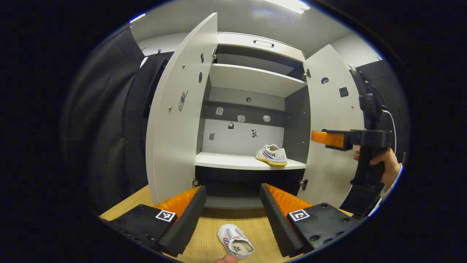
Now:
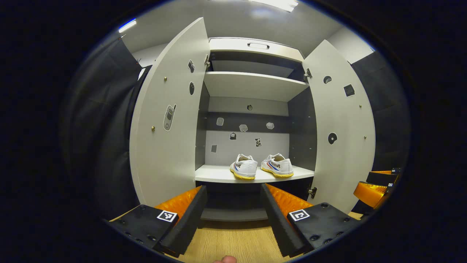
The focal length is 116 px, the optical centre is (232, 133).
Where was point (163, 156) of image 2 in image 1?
[174, 136]
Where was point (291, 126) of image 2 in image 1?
[286, 121]
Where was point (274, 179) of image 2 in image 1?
[269, 167]
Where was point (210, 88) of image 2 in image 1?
[213, 79]
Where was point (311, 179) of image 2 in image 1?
[303, 170]
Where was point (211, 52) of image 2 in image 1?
[218, 45]
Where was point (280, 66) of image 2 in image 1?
[282, 64]
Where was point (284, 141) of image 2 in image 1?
[279, 134]
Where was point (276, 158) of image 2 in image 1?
[271, 148]
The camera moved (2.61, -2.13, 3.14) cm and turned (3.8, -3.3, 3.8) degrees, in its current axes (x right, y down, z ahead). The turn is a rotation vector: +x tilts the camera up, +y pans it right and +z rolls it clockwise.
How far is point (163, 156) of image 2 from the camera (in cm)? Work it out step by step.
In image 1: (174, 136)
Lens distortion: too large to triangulate
Depth by eye ≈ 18.5 cm
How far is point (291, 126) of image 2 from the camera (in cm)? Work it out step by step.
In image 1: (286, 121)
Lens distortion: too large to triangulate
Depth by eye ≈ 66.3 cm
